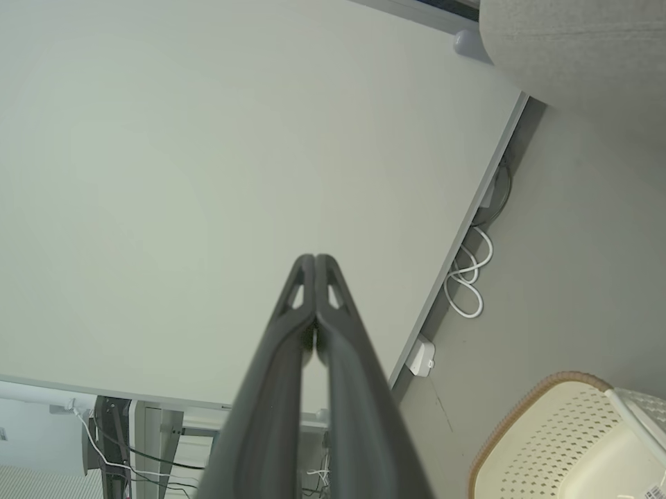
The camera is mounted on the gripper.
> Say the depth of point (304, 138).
~0.619 m
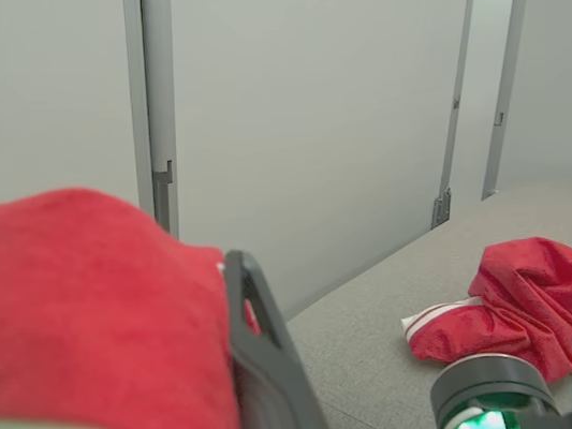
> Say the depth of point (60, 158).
~0.595 m
